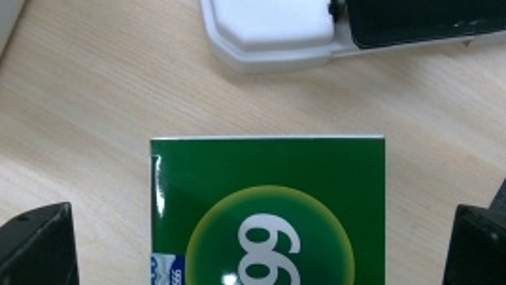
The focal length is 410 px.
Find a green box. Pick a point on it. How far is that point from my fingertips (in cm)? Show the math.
Where the fingertips would meet: at (256, 216), depth ≈ 11.2 cm
Green box: at (270, 202), depth ≈ 13.0 cm
Ahead = object depth − fingertip depth = 13.0 − 11.2 = 1.8 cm
Right of the fingertips ≈ 0.6 cm
Down from the fingertips ≈ -0.3 cm
Distance = √(ahead² + right² + down²) = √(1.8² + 0.6² + (-0.3)²) = 1.9 cm
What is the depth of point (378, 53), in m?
0.20
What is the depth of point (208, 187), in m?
0.13
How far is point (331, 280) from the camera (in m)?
0.13
